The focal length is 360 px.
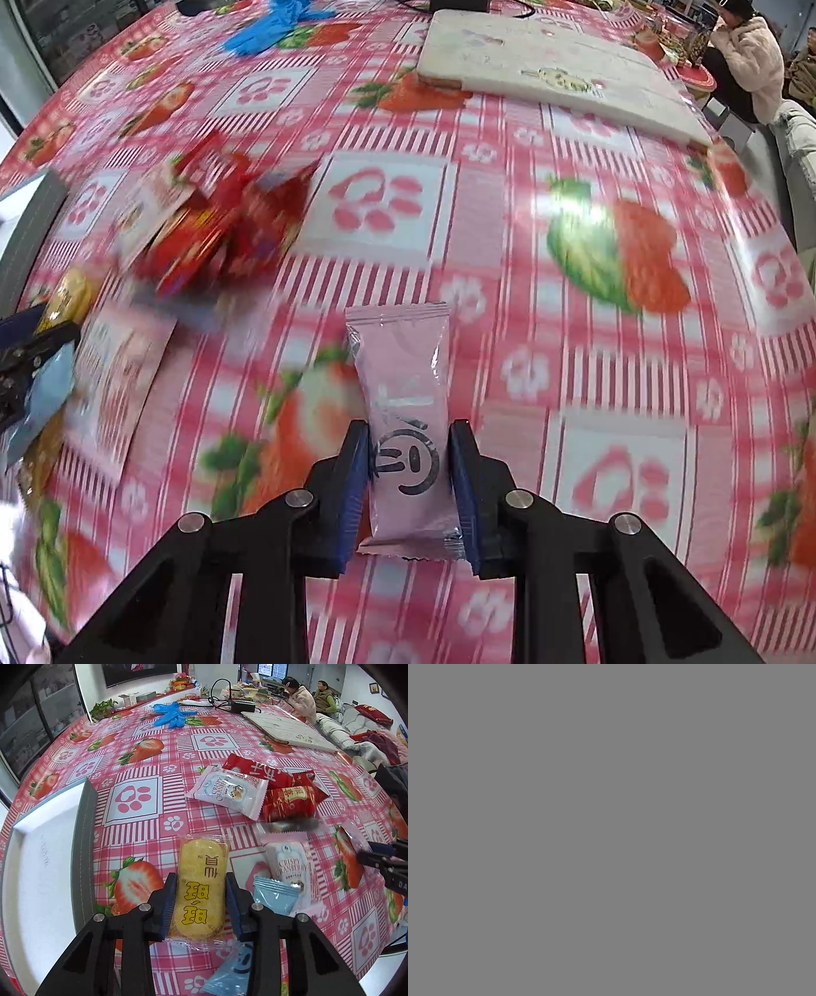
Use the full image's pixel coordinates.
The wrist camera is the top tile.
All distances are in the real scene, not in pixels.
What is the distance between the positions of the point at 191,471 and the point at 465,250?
0.503 feet

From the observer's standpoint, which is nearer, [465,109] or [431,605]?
[431,605]

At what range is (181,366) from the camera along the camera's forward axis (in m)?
0.14

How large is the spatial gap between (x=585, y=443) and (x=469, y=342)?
0.06 m

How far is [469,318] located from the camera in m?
0.14

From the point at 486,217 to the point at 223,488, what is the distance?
0.546 ft

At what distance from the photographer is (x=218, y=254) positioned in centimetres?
13.8

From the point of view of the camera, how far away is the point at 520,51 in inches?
8.75

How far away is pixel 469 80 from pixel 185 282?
216 millimetres

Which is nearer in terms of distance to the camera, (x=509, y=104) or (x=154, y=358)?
(x=154, y=358)

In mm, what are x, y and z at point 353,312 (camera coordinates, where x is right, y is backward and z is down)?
(-21, -135, -7)

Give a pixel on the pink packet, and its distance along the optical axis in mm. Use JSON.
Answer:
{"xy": [407, 423], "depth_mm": 114}

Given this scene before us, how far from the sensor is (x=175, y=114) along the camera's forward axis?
227mm

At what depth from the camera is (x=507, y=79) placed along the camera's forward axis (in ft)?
0.66

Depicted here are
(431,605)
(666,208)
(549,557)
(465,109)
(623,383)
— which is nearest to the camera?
(549,557)

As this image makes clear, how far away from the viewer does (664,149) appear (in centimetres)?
19.1

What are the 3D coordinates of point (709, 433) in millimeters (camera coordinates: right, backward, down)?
(138, -118, 46)

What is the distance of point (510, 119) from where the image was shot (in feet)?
0.65
